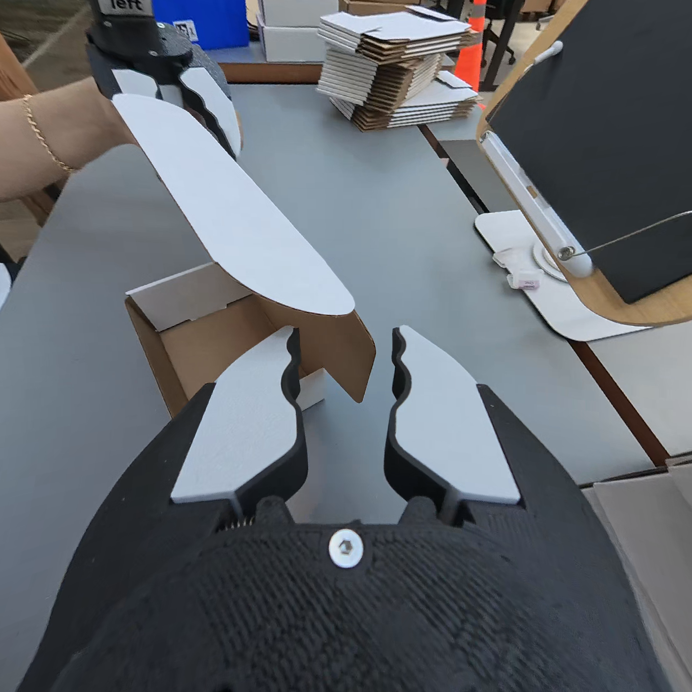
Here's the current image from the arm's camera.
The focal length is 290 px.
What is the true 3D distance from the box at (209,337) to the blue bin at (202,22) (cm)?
77.2 cm

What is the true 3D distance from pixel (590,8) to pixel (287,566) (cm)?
47.8 cm

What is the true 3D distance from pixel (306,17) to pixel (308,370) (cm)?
77.3 cm

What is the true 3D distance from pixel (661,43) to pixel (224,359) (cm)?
43.2 cm

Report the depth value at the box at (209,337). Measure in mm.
292 mm

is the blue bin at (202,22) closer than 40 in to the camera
yes

